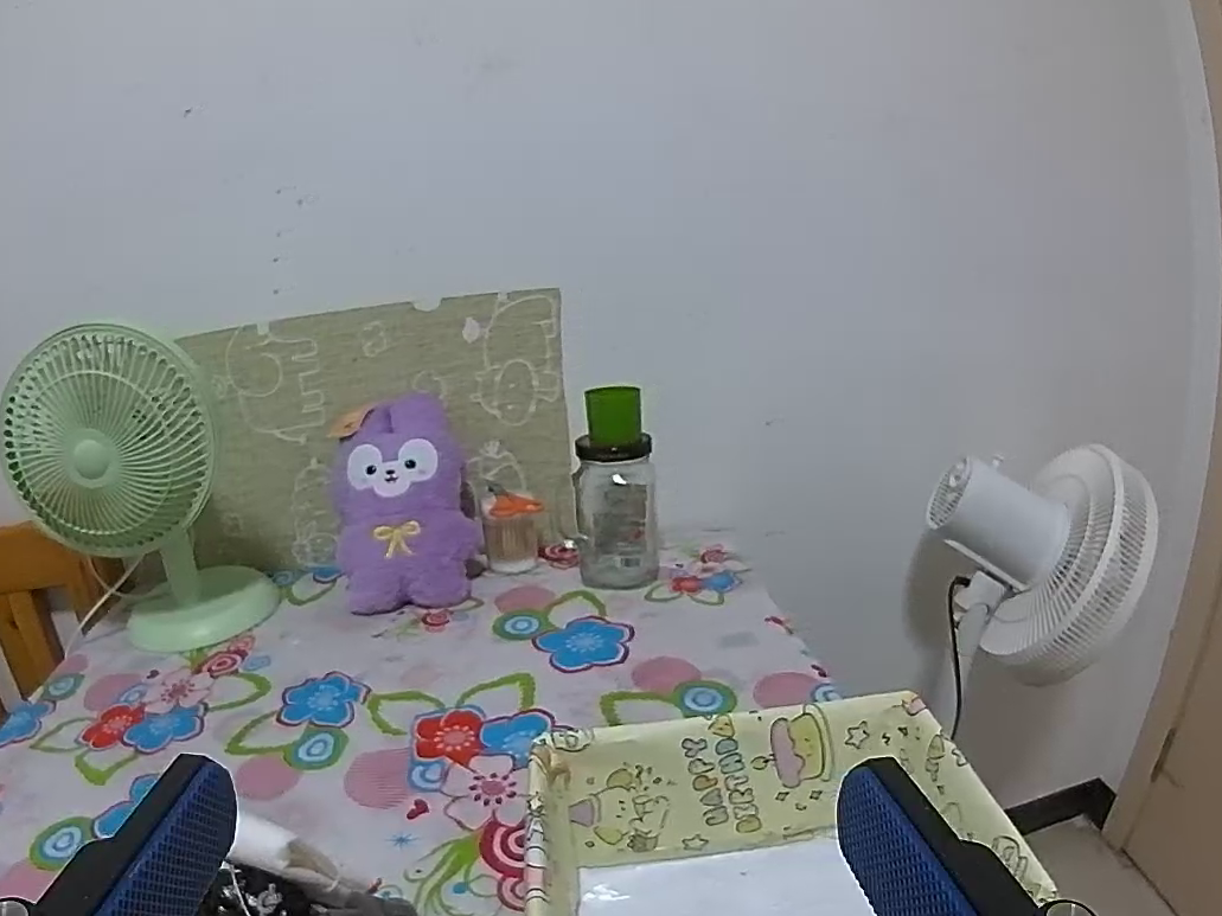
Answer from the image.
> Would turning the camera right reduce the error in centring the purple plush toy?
No.
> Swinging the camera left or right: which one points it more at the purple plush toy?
Left.
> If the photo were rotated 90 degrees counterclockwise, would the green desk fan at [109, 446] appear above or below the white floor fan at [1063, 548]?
Below.
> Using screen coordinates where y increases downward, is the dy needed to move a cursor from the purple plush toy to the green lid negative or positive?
Negative.
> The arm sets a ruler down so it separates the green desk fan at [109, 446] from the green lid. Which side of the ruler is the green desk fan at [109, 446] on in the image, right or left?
Left.
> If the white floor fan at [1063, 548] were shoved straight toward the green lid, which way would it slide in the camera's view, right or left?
Left.
